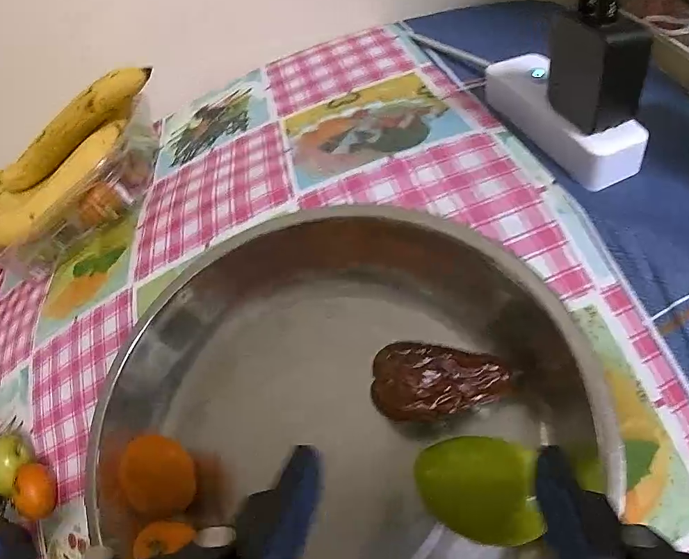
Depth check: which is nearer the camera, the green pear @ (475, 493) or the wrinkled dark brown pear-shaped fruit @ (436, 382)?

the green pear

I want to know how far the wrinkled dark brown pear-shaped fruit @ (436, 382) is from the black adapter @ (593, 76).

16.9 cm

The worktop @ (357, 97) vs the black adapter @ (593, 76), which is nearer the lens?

the black adapter

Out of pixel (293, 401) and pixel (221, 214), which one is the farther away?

pixel (221, 214)

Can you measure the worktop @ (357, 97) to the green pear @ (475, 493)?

29.8 cm

